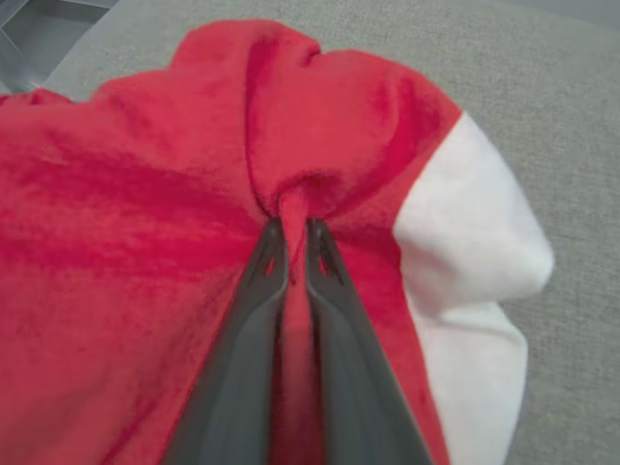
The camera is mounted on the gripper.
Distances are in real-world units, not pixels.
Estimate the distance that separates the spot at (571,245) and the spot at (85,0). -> 777 millimeters.
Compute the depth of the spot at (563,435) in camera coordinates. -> 112 millimeters.
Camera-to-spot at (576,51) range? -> 184 millimeters.
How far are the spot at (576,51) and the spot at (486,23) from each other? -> 45 millimeters.
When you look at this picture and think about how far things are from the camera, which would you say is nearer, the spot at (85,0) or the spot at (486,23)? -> The spot at (486,23).
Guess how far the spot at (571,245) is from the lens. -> 134 millimeters.
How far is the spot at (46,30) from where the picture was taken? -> 622 millimeters.
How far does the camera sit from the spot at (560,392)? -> 116 millimeters.
